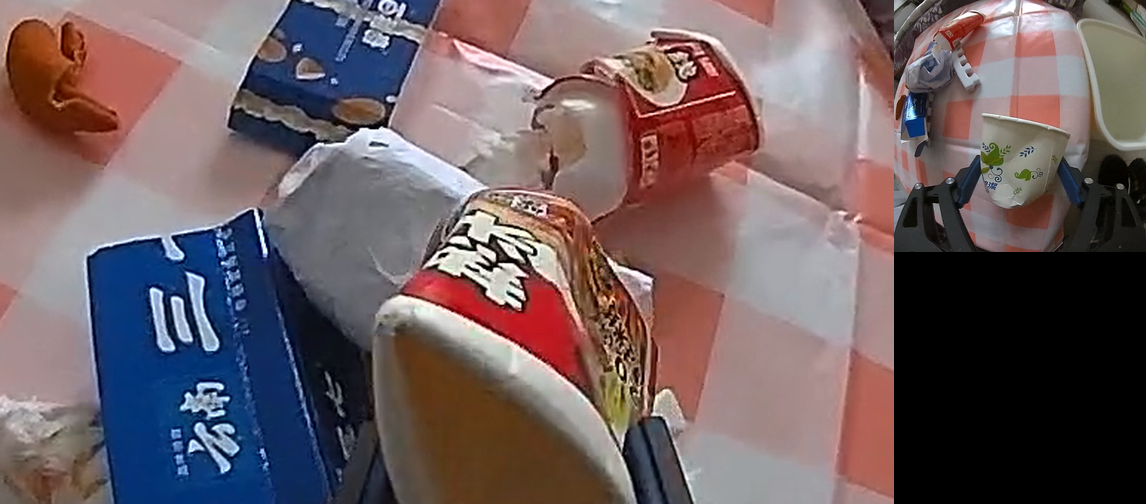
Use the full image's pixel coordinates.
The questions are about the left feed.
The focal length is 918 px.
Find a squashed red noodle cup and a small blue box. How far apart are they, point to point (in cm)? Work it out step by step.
Squashed red noodle cup: pixel (518, 434), depth ≈ 9.0 cm
Small blue box: pixel (340, 48), depth ≈ 34.3 cm
Difference across the image ≈ 11.2 cm
Depth difference = 34.3 - 9.0 = 25.3 cm
Total distance = sqrt(difference across the image^2 + depth difference^2) = sqrt(11.2^2 + 25.3^2) = 27.7 cm
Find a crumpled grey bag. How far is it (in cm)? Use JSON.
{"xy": [355, 211], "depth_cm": 24.8}
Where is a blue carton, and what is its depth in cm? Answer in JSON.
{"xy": [206, 390], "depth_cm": 23.4}
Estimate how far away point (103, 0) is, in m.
0.35
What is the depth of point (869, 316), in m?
0.37
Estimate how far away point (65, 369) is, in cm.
26.6
